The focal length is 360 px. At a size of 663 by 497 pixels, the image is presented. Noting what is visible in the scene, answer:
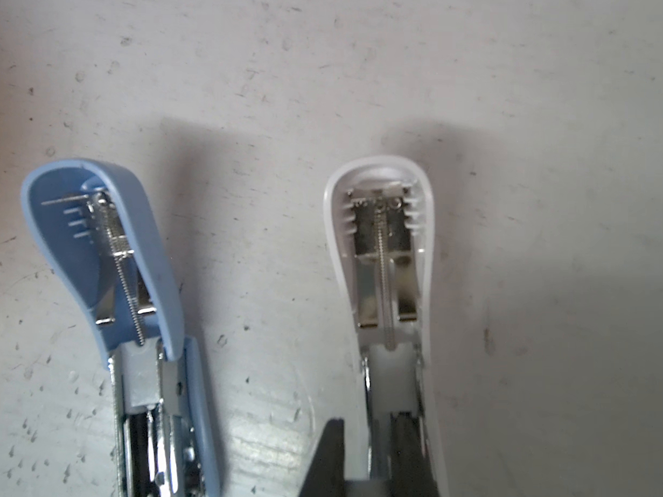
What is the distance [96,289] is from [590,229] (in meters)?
0.157

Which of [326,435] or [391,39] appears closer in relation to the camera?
[326,435]

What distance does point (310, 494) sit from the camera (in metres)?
0.072

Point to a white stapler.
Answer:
[384,257]

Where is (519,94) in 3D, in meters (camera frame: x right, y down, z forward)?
(0.066, -0.051, 0.118)

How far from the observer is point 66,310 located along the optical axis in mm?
142

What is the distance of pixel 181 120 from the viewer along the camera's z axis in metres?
0.138

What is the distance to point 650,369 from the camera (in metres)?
0.108

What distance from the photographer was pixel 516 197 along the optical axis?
0.117 meters

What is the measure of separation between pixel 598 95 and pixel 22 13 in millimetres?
218

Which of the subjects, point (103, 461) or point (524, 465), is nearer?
point (524, 465)

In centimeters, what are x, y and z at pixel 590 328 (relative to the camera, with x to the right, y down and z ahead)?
(8.5, 2.4, 11.2)

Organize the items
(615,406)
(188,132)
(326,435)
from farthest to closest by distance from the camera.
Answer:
(188,132) > (615,406) > (326,435)

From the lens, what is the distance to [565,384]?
0.112m

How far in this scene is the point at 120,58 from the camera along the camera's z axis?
0.469 ft

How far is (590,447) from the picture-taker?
0.363 ft

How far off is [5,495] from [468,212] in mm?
184

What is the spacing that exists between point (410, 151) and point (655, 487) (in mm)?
126

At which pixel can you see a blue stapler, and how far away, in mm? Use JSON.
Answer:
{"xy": [133, 303], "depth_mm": 118}
